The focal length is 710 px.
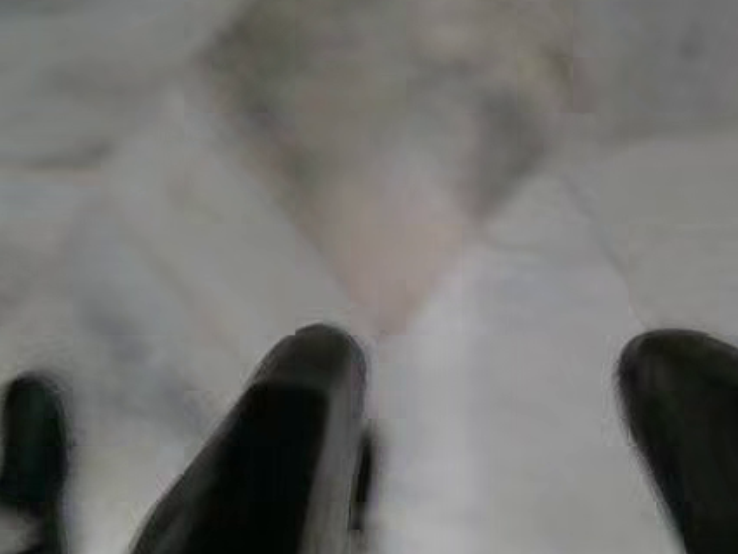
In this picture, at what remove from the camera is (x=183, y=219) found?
0.680 m

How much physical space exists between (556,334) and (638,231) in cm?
12.6

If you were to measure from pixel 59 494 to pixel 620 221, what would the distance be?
58.1 centimetres

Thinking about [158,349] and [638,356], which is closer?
[638,356]

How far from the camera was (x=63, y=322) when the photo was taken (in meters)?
0.677

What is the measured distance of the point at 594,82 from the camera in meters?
0.674

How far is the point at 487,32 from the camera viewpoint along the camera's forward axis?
2.227 ft

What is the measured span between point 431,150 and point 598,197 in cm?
16.5

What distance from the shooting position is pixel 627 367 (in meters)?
0.105

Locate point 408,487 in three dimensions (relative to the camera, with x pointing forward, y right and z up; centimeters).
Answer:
(65.4, 3.8, -19.8)

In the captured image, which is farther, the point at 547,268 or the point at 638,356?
the point at 547,268

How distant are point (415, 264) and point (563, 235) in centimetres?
14.3

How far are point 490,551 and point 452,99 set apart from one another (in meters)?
0.428

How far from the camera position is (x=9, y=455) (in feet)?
2.096

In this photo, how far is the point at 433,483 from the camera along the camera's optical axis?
25.71 inches

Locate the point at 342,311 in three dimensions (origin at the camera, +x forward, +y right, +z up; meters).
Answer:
(0.666, -0.024, -0.033)

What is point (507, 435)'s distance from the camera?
0.652 metres

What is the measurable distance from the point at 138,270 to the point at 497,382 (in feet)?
1.166

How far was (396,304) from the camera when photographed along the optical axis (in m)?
0.664

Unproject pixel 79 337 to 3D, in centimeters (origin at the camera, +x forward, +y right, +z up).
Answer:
(67.5, -27.2, -5.8)
